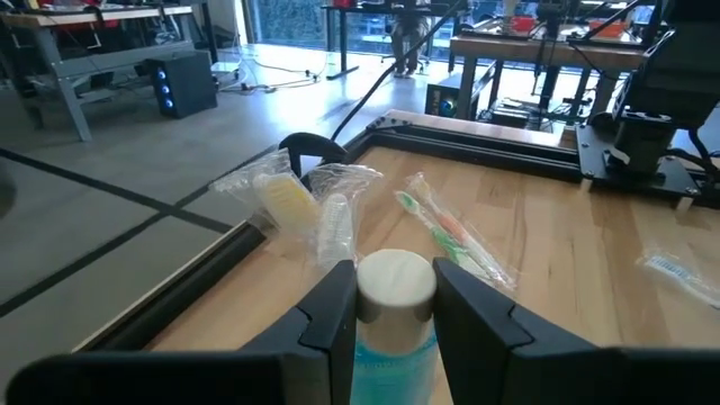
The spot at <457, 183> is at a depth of 19.1 in.
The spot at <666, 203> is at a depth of 17.6 in.
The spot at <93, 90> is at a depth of 121.3 in.
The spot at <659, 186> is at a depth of 17.1 in.
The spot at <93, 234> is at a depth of 69.1 in.
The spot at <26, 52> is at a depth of 106.0 in.
